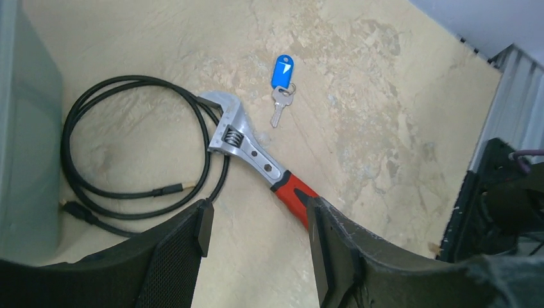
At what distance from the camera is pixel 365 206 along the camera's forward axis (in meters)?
0.32

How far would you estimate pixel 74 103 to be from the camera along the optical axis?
26.6 cm

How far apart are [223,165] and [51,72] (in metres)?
0.18

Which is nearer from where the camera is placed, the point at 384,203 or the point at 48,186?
the point at 48,186

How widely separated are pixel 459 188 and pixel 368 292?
37.6cm

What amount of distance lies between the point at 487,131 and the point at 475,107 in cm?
4.1

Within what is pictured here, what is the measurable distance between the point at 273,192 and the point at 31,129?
206 mm

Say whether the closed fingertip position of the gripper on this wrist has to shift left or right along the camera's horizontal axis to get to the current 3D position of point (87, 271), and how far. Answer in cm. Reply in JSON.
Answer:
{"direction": "left", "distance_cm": 2.8}

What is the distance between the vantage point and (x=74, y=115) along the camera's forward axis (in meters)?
0.27

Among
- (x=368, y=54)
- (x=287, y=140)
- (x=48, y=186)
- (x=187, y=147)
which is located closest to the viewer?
(x=48, y=186)

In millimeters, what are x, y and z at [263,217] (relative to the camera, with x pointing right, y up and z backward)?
(-12, -65, -288)

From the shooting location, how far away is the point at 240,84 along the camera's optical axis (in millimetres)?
328

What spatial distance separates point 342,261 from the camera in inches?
3.24

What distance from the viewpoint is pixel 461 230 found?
334mm

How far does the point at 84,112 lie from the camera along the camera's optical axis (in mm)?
273

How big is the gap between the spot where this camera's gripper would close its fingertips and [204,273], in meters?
0.15

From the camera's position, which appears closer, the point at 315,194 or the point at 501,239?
the point at 315,194

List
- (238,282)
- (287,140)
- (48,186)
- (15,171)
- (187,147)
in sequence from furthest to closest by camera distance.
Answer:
1. (287,140)
2. (187,147)
3. (238,282)
4. (48,186)
5. (15,171)

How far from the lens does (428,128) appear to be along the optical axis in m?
0.38

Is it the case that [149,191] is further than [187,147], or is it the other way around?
[187,147]

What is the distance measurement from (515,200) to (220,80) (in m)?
0.37

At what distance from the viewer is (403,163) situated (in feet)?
1.15

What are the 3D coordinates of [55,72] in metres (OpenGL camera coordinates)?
(-0.208, 0.079, -0.259)

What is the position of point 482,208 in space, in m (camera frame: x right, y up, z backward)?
(0.259, -0.067, -0.344)

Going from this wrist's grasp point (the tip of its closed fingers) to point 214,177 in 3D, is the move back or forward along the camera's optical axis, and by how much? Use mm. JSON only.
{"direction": "forward", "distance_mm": 139}

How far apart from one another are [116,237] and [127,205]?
0.03 m

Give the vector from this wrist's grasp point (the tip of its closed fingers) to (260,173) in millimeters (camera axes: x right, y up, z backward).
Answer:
(-8, 6, -139)
